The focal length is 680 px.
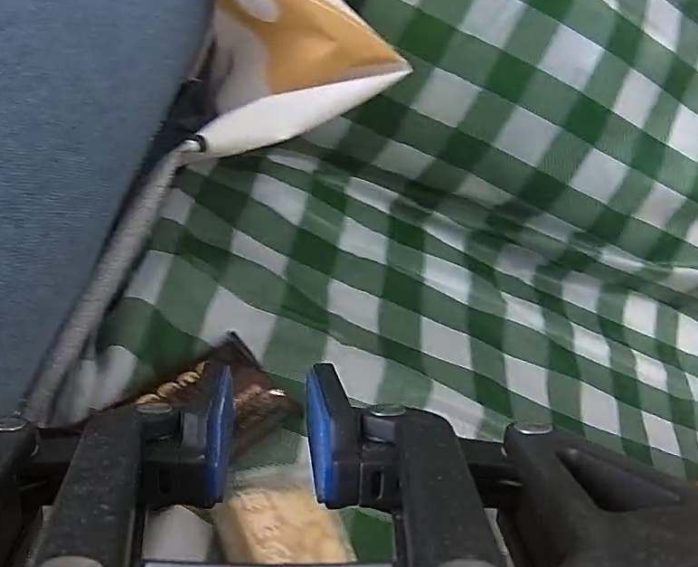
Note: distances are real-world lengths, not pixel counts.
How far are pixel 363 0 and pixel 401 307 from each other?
0.184 meters

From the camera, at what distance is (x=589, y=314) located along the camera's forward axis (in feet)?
1.640

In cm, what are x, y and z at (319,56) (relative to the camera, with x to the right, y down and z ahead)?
(-1.3, -10.7, 30.5)

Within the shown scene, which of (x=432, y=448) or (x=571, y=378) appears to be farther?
(x=571, y=378)

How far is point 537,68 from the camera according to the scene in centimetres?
39.4

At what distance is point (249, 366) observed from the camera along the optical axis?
30.2cm

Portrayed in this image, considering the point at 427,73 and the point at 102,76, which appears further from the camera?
the point at 427,73

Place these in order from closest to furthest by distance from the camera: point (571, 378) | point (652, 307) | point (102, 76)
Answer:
point (102, 76)
point (571, 378)
point (652, 307)

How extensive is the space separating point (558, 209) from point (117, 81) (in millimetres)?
330

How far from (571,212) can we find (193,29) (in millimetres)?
289

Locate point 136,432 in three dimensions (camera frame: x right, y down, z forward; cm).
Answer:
(-3.0, 2.2, 9.3)

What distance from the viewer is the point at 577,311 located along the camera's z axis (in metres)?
0.493

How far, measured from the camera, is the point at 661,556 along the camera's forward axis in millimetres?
64

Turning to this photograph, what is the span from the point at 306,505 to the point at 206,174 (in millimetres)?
217

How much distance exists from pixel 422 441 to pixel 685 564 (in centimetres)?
4.5

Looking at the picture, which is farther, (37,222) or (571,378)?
(571,378)

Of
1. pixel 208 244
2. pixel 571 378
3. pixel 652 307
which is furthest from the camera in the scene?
pixel 652 307

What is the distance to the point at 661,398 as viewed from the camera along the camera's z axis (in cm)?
46.8

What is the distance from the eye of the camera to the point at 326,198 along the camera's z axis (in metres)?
0.439

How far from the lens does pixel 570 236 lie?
0.473 m

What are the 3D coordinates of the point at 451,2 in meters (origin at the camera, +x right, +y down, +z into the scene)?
(0.063, -0.163, 0.367)

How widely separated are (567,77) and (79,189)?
32.1 centimetres

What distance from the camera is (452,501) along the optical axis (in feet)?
0.260
